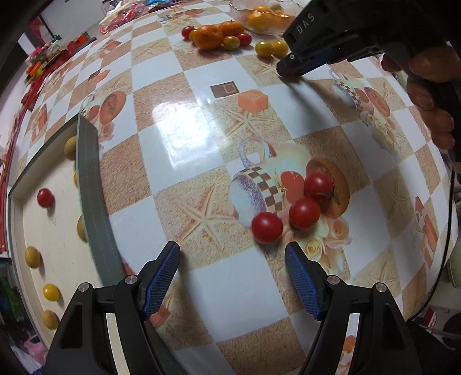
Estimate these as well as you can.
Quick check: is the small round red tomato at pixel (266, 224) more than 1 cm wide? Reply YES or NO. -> YES
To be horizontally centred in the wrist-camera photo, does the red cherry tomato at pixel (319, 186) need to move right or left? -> Left
